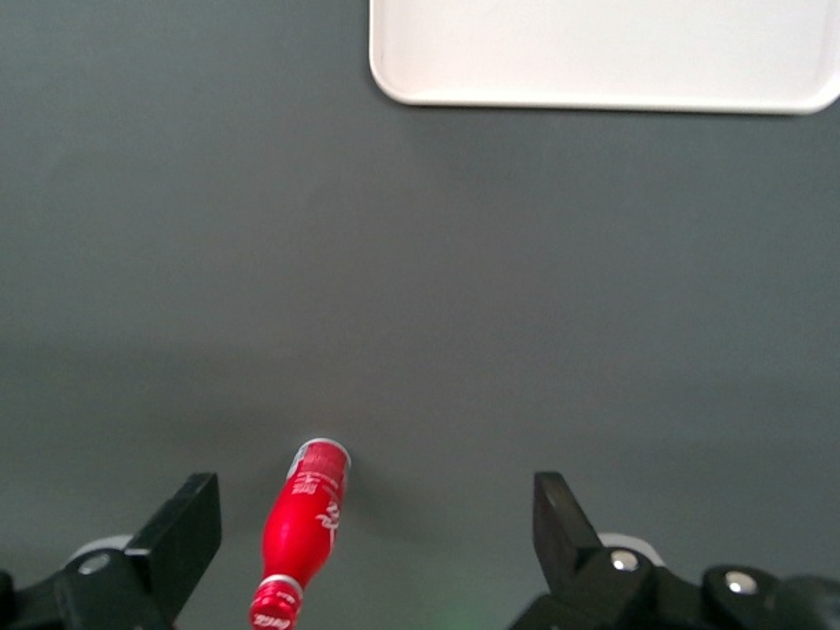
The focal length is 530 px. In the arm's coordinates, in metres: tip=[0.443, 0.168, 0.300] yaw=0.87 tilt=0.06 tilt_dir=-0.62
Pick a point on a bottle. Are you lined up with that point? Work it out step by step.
Bottle: pixel (304, 531)
Going straight down, the gripper lands at: (392, 296)
Error right in the picture ≈ -0.063 m
Error up in the picture ≈ -0.143 m
Picture right, in the arm's axes = (cos(yaw), sin(yaw)) = (cos(0.87), sin(0.87)) = (0.645, 0.764)
Picture up, in the arm's axes = (-sin(yaw), cos(yaw)) = (-0.764, 0.645)
Move = error right × picture right + error up × picture up = -0.063 × (0.645, 0.764) + (-0.143) × (-0.764, 0.645) = (0.069, -0.140) m
Goal = tip + move = (0.443, 0.168) + (0.069, -0.140) = (0.512, 0.028) m
Distance to move = √(0.069² + (-0.140)²) = 0.156 m
Lined up (within 0.02 m)? 0.156 ≥ 0.02, so no
